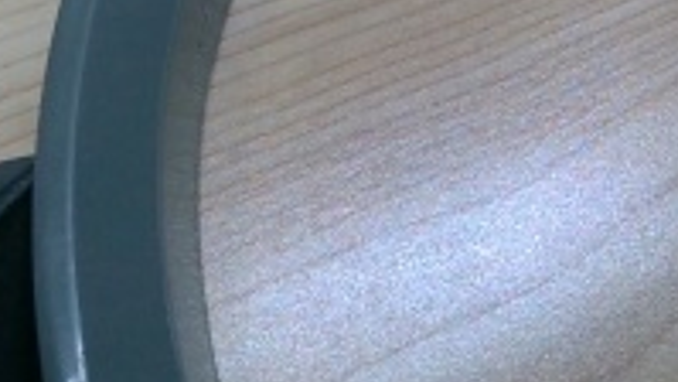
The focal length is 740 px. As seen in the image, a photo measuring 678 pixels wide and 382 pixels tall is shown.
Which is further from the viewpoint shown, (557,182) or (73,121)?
(557,182)

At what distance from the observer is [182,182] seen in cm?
9.5

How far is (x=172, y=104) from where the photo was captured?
94mm

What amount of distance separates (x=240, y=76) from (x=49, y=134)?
3.8cm

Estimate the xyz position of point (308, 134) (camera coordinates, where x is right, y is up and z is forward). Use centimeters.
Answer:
(-0.4, 0.8, 10.7)

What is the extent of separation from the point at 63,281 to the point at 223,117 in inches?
1.66

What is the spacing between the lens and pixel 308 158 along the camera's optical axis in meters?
0.105

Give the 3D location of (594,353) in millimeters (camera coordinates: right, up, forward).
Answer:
(33, -21, 92)

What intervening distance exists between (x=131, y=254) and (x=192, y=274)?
0.047ft

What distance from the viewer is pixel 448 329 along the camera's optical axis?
0.310ft

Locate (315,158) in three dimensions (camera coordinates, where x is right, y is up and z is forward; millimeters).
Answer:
(-3, 5, 105)

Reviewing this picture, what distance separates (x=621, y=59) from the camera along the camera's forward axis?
10.9 cm

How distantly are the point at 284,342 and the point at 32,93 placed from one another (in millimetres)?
53

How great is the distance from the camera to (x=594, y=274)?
9.6cm

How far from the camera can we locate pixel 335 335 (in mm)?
95

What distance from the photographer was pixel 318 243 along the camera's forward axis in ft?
0.328

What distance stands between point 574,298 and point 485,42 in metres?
0.041

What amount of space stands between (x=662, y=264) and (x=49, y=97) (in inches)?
3.08

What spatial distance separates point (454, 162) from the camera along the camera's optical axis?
0.341ft

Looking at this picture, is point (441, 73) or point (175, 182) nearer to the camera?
point (175, 182)
